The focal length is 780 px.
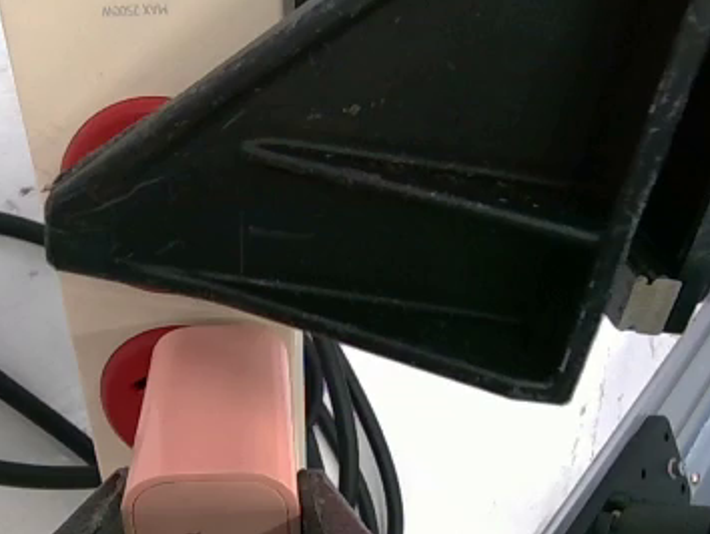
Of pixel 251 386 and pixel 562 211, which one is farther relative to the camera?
pixel 251 386

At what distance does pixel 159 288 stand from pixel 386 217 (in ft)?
0.117

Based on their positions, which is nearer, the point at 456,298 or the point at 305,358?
the point at 456,298

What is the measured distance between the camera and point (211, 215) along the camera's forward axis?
114 millimetres

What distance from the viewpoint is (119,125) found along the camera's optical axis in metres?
0.120

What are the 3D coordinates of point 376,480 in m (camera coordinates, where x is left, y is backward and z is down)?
(-0.009, -0.334, 0.092)

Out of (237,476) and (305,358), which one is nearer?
(237,476)

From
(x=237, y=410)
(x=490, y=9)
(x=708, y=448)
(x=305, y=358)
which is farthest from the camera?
(x=708, y=448)

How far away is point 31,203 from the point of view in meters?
0.239

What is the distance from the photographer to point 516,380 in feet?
0.357

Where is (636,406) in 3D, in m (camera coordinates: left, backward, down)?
(-0.178, -0.511, 0.089)

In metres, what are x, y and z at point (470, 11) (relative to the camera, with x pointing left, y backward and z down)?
(-0.014, -0.103, -0.032)

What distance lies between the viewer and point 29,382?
229 millimetres

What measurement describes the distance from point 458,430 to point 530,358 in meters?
0.278

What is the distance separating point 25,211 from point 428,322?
169 millimetres

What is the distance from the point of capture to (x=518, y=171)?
11.0 cm

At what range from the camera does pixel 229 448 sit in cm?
12.0

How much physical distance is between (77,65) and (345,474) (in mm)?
226

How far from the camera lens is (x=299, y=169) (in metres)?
0.110

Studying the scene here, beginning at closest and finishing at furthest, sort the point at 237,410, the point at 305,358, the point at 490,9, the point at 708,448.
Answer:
1. the point at 490,9
2. the point at 237,410
3. the point at 305,358
4. the point at 708,448

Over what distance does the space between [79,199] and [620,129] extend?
2.90 inches

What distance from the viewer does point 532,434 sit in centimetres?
42.5

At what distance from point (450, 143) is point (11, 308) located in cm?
17.0
